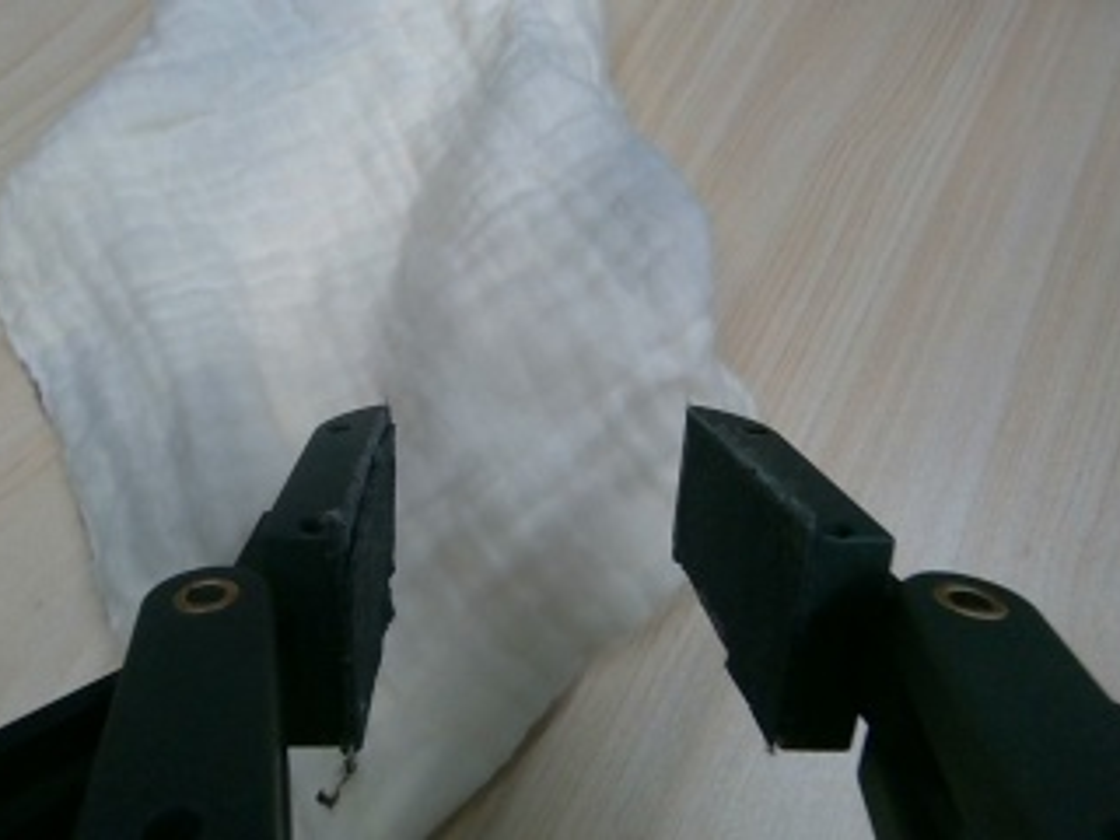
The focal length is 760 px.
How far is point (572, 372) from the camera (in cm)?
15.7
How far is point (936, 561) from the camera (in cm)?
13.9
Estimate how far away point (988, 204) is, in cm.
18.2
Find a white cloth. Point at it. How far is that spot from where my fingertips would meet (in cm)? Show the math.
Where the fingertips would meet: pixel (537, 470), depth ≈ 11.4 cm
White cloth: pixel (344, 215), depth ≈ 17.6 cm
Forward = object depth − fingertip depth = 17.6 − 11.4 = 6.2 cm
Right of the fingertips ≈ -3.9 cm
Down from the fingertips ≈ -5.5 cm
Straight-line distance = √(forward² + right² + down²) = √(6.2² + (-3.9)² + (-5.5)²) = 9.2 cm
